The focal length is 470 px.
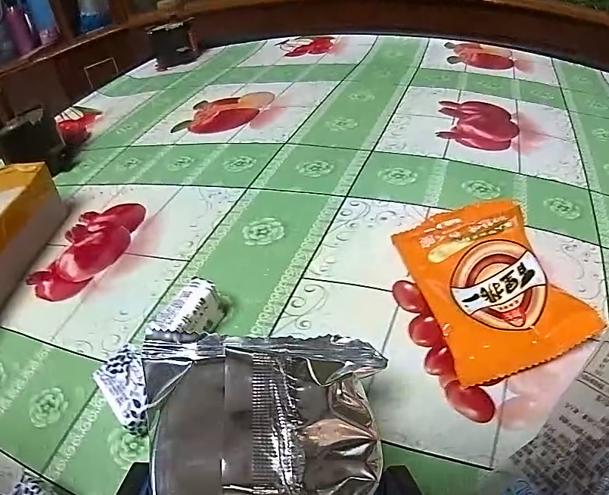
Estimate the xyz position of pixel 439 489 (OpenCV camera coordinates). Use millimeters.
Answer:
(45, 74, 128)

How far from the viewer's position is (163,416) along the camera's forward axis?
104 millimetres

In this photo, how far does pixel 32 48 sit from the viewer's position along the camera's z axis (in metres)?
1.37

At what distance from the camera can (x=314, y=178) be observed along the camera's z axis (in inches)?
11.06

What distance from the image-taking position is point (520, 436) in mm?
139

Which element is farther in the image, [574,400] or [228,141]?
[228,141]

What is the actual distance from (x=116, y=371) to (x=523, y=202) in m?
0.23

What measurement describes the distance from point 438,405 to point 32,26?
179.4cm

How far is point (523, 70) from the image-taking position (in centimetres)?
42.4

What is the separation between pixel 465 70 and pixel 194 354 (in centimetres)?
41.9

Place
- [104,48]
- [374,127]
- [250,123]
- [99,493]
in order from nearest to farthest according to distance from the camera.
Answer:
[99,493] < [374,127] < [250,123] < [104,48]

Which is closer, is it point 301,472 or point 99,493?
point 301,472

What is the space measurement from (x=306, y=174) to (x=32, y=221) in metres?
0.17

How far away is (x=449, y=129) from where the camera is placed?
319 mm

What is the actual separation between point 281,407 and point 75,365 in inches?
5.10

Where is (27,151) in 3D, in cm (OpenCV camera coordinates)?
(-22.7, -9.3, 33.8)

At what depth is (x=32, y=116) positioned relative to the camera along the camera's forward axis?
0.34m

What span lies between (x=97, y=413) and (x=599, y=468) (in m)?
0.18

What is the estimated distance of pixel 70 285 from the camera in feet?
0.77

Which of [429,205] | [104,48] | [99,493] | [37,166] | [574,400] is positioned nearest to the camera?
[574,400]

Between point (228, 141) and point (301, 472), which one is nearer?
point (301, 472)

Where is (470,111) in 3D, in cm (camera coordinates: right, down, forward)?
(13.0, -11.2, 34.3)

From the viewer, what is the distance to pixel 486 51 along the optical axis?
0.46 m
